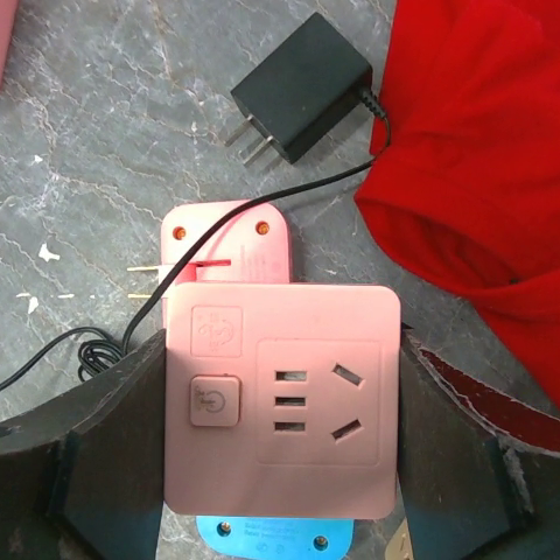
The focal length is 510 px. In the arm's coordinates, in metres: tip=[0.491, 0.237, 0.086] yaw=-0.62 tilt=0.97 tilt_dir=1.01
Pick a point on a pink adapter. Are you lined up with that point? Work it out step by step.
Pink adapter: pixel (282, 349)
Spot straight below the gripper: (283, 338)
Error right in the image ≈ 0.003 m
Error up in the image ≈ -0.002 m
Image right, in the arm's axes = (cos(yaw), sin(yaw)) = (cos(-0.62), sin(-0.62)) = (0.814, -0.581)
Image up, in the arm's axes = (-sin(yaw), cos(yaw)) = (0.581, 0.814)
Move = error right × image right + error up × image up = 0.003 × (0.814, -0.581) + (-0.002) × (0.581, 0.814) = (0.001, -0.003) m
Target = tip + move = (0.491, 0.237) + (0.001, -0.003) = (0.492, 0.234) m
Distance to move = √(0.001² + (-0.003)²) = 0.003 m
Lined up (within 0.02 m)? 0.003 < 0.02, so yes
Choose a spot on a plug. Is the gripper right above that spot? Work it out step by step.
Plug: pixel (303, 88)
Spot straight below the gripper: (283, 338)
Error right in the image ≈ 0.003 m
Error up in the image ≈ 0.098 m
Image right, in the arm's axes = (cos(yaw), sin(yaw)) = (cos(-0.62), sin(-0.62)) = (0.814, -0.581)
Image up, in the arm's axes = (-sin(yaw), cos(yaw)) = (0.581, 0.814)
Move = error right × image right + error up × image up = 0.003 × (0.814, -0.581) + 0.098 × (0.581, 0.814) = (0.059, 0.078) m
Target = tip + move = (0.491, 0.237) + (0.059, 0.078) = (0.550, 0.315) m
Distance to move = √(0.059² + 0.078²) = 0.098 m
Lined up (within 0.02 m)? 0.098 ≥ 0.02, so no
